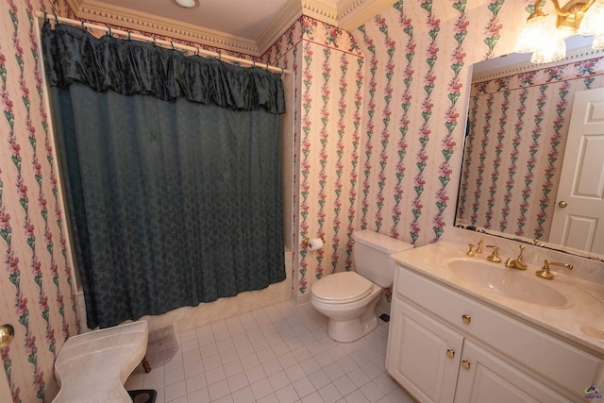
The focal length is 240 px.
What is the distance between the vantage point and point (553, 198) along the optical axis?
1151 millimetres

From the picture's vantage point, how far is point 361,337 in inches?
71.1

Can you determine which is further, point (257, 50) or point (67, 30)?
point (257, 50)

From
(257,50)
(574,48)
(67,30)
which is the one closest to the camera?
(574,48)

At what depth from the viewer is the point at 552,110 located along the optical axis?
114cm

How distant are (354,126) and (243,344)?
1.94 m

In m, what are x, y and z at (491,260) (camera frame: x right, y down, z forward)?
(1.00, 0.31, 1.27)

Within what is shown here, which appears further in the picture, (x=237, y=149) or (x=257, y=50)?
(x=257, y=50)

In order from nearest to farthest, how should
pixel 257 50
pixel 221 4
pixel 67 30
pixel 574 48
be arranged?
pixel 574 48 → pixel 67 30 → pixel 221 4 → pixel 257 50

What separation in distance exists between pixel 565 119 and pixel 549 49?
1.04ft

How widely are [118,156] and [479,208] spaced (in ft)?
7.25

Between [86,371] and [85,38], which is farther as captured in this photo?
[85,38]

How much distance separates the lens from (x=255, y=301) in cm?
212

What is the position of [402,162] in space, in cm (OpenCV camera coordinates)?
(76, -29, 182)

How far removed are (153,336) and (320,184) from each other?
1.69m

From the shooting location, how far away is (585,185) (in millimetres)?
1046

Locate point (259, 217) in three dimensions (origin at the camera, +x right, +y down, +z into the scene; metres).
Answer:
(-0.36, 0.13, 2.01)

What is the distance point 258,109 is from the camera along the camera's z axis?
1.92 m

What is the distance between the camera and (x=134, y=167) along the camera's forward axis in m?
1.57

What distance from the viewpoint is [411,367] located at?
1.26 metres

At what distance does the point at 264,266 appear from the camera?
2.08 meters

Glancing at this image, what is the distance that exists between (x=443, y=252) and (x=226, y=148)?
160 centimetres

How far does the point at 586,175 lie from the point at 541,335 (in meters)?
0.75
